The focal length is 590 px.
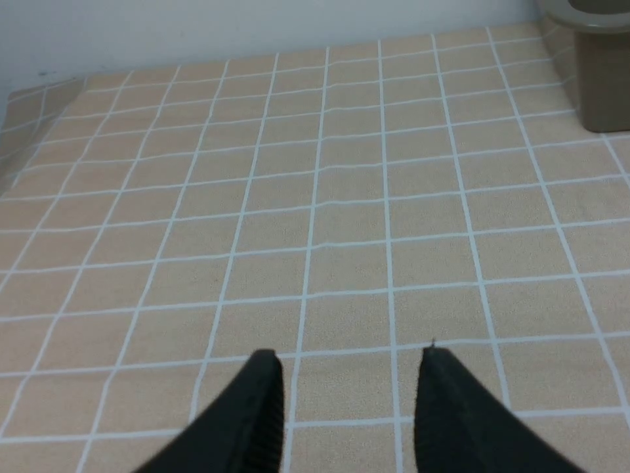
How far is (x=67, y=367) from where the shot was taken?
0.32 metres

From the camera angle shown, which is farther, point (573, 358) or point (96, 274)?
point (96, 274)

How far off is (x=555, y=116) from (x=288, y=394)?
382mm

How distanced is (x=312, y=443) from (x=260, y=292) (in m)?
0.10

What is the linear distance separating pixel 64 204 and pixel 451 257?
27.6cm

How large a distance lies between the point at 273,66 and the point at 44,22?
21.8 centimetres

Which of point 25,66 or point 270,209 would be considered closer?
point 270,209

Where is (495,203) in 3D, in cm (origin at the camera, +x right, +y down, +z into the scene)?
(11.0, -2.0, 35.8)

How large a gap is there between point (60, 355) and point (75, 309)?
0.109 feet

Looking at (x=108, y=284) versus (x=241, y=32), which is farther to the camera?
(x=241, y=32)

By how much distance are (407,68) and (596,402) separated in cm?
33.2

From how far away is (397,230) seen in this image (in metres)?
0.35

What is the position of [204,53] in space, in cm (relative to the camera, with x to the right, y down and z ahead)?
(-10.6, -17.5, 57.6)

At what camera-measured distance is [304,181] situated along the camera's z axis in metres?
0.41

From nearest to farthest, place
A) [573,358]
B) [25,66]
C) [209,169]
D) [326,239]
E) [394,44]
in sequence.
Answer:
[573,358] < [326,239] < [209,169] < [394,44] < [25,66]

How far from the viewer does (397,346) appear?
0.29m

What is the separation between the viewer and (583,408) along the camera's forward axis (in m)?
0.25

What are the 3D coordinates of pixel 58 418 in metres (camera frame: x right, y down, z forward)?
(-0.125, 0.089, 0.295)

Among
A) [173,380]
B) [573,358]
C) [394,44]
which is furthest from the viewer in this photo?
[394,44]

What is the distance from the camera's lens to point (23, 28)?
57.0cm

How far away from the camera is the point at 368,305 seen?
0.32 meters

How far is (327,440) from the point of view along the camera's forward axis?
26.2cm

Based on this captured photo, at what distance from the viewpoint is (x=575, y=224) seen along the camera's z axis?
1.095 ft
